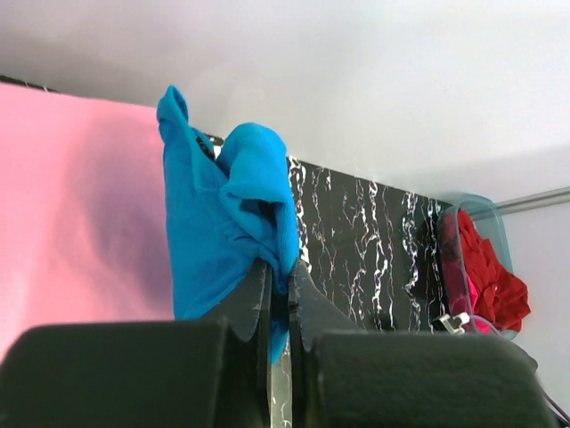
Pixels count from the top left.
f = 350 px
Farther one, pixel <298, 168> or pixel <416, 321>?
pixel <416, 321>
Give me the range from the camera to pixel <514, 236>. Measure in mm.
934
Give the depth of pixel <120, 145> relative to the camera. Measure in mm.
330
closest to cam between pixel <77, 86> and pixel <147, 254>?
pixel <147, 254>
